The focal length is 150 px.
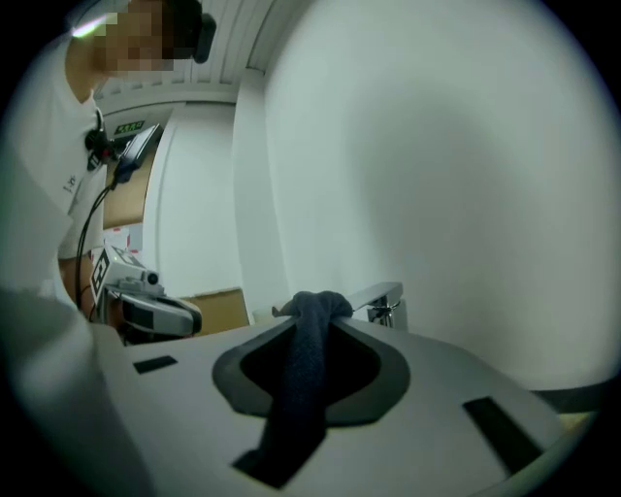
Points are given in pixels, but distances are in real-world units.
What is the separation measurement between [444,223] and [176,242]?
1.195 metres

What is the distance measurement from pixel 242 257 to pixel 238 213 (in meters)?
0.211

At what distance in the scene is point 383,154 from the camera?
21.9cm

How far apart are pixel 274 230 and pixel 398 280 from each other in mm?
590

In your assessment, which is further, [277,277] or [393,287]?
[277,277]

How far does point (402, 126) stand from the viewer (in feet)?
0.580

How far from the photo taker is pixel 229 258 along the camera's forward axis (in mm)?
868

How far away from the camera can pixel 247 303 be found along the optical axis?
58.4 cm

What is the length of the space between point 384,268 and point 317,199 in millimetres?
264

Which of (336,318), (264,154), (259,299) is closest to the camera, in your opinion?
(336,318)

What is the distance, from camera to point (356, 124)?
253 mm

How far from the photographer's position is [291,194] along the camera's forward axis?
1.812ft

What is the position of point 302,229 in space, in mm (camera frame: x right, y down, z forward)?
(-33, -56, 508)

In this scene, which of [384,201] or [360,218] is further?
[360,218]

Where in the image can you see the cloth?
[306,379]

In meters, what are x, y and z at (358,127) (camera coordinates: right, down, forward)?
(0.099, -0.248, 0.251)

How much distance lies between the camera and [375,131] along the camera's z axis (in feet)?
0.722

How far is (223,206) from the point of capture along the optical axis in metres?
0.906
